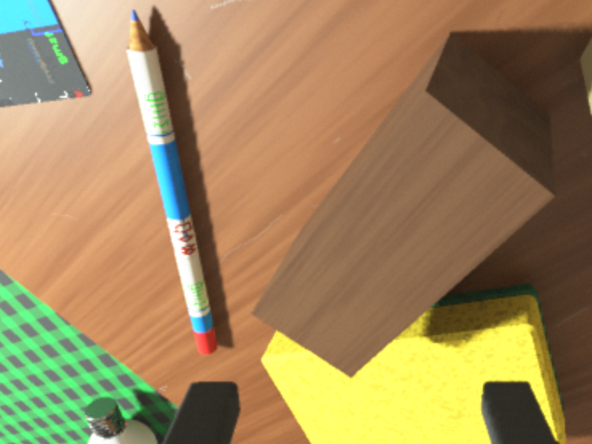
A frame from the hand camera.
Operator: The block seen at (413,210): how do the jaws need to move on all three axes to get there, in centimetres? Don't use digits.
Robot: Right by one centimetre, up by two centimetres, forward by five centimetres.
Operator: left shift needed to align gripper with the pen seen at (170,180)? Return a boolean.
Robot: True
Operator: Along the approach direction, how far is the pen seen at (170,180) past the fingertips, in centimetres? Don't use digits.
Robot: Twelve centimetres.
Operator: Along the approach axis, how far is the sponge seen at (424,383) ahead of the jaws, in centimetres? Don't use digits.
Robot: Nine centimetres.
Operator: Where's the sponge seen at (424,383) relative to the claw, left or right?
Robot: Right.
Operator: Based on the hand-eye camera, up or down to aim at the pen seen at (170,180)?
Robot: Up.
